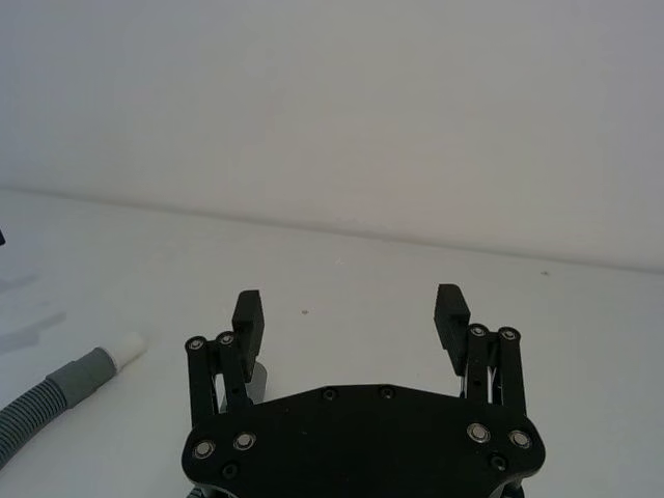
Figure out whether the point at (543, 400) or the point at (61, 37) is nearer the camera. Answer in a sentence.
The nearer one is the point at (543, 400).
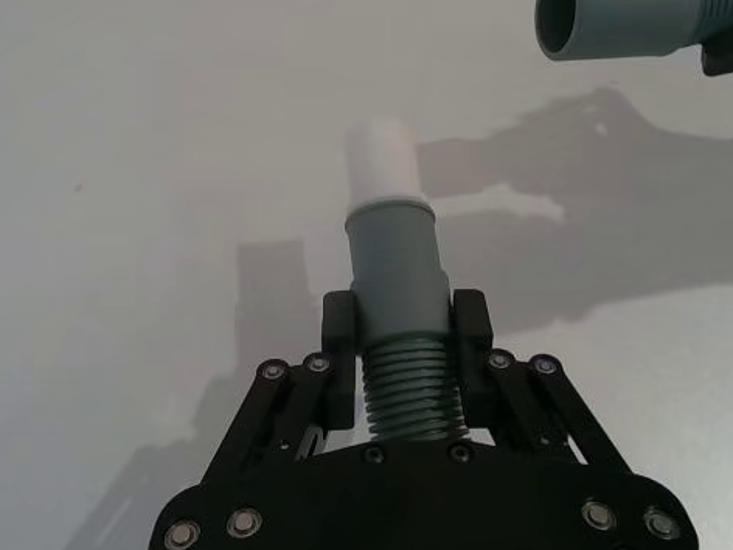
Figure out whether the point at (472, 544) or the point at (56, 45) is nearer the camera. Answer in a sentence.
The nearer one is the point at (472, 544).
